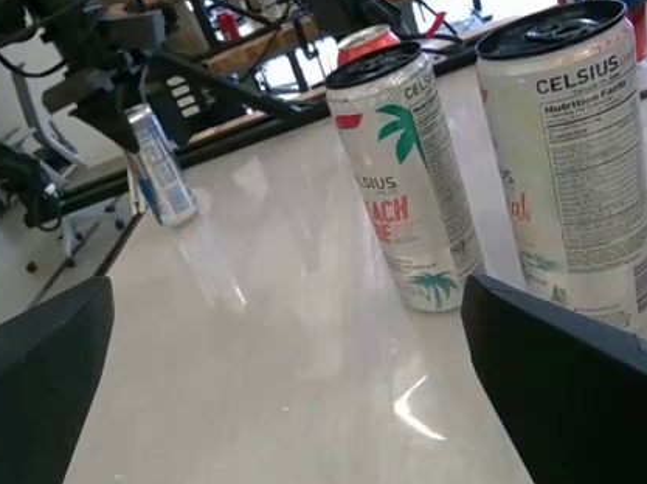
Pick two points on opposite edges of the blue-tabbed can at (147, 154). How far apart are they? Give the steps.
Physical size ≈ 15.1 cm
Opposite edges: (127, 110), (180, 224)
Size in the image = √((180 − 127)² + (224 − 110)²) = 126 px
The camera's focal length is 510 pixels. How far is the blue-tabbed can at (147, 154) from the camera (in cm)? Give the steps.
Distance from the camera = focal length × physical size / size in the image = 510 × 15.1 / 126 = 61.1 cm
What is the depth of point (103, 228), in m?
2.803
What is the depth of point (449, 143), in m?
0.280
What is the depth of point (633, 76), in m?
0.204
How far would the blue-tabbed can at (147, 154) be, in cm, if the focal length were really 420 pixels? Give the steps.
Distance from the camera = focal length × physical size / size in the image = 420 × 15.1 / 126 = 50.3 cm
